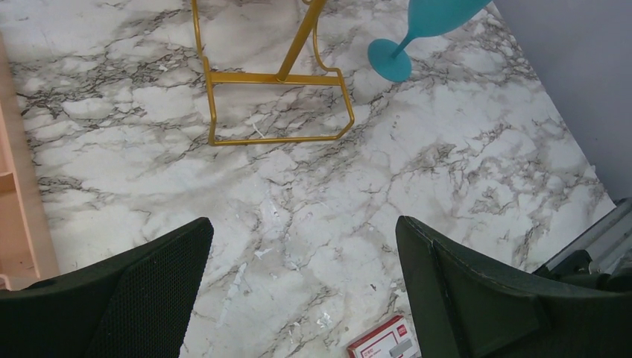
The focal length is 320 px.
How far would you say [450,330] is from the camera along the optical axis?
9.2 cm

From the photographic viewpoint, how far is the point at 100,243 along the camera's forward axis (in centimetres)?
27.5

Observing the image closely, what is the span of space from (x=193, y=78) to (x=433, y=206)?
329 millimetres

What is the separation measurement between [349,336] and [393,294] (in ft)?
0.23

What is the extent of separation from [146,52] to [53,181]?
16.0 cm

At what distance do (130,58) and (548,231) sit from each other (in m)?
0.60

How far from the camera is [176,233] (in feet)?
0.38

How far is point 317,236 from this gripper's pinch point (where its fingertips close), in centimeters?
20.4

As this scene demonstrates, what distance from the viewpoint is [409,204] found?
1.336 ft

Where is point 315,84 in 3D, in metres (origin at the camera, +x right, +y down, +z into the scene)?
(-0.004, -0.108, 0.355)

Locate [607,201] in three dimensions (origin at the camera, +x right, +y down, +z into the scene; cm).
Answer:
(51.3, 3.4, 56.8)

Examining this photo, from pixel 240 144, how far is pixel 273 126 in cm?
4.6

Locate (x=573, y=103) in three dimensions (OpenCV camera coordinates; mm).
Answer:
(486, -152, 609)

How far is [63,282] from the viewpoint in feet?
0.24

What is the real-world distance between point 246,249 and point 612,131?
2.228 ft

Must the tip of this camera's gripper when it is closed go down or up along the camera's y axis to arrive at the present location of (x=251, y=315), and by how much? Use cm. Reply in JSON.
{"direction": "down", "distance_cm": 10.5}

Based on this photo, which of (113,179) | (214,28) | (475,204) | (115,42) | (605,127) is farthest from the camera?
(605,127)

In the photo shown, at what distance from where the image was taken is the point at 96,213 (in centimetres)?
28.0

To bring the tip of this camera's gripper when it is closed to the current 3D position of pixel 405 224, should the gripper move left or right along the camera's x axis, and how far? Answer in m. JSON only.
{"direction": "right", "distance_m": 0.044}

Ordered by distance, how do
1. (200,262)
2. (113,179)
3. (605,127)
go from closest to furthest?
(200,262), (113,179), (605,127)

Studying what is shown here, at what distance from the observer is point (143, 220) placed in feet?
0.96

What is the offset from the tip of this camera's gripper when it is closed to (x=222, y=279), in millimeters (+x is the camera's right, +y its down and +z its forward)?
(-83, 71, 152)

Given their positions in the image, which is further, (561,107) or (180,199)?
(561,107)

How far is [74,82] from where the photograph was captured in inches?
12.09

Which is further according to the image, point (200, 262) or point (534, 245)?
point (534, 245)

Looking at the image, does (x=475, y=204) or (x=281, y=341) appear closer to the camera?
(x=281, y=341)

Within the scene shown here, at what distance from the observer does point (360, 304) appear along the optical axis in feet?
1.12
